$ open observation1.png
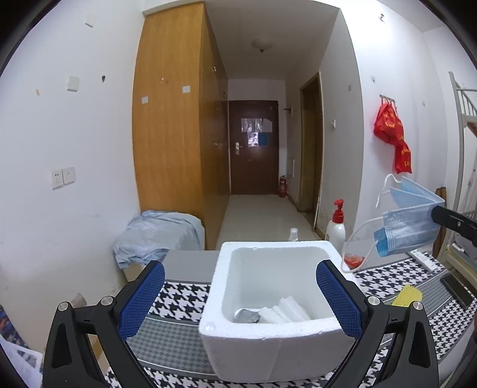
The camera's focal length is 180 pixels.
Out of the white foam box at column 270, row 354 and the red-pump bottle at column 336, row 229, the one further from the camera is the red-pump bottle.
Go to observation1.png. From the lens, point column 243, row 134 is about 360.1 cm away.
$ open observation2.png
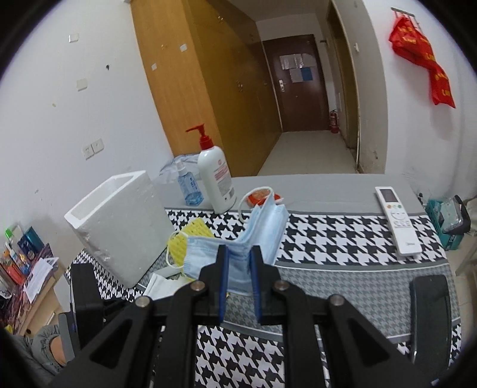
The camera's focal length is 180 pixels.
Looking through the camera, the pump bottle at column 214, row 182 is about 37.5 cm away.
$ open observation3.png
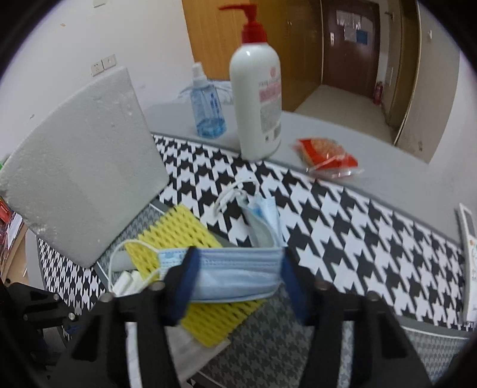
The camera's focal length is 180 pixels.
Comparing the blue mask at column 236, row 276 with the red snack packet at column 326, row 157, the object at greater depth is the red snack packet.
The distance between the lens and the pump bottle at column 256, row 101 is 16.9 cm.
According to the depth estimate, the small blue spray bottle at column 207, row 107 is 25.3 cm from the camera.
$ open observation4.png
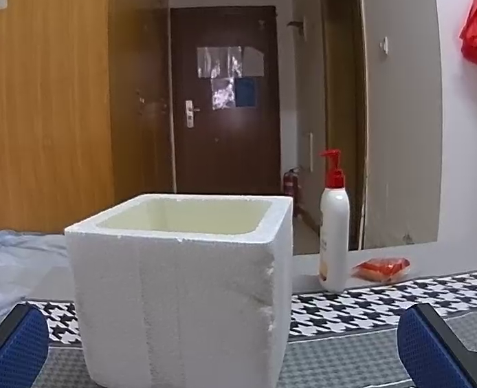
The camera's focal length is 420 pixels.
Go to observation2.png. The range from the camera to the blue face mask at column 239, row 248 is 12.2 cm.
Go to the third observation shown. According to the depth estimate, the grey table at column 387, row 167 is 20.2 cm from the camera.
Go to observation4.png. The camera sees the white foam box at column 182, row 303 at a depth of 32.4 cm.
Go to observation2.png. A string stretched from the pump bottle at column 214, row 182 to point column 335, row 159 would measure 225.5 cm.
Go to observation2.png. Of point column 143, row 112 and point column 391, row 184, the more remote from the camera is point column 143, row 112.
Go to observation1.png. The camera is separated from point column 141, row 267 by 100.6 cm.
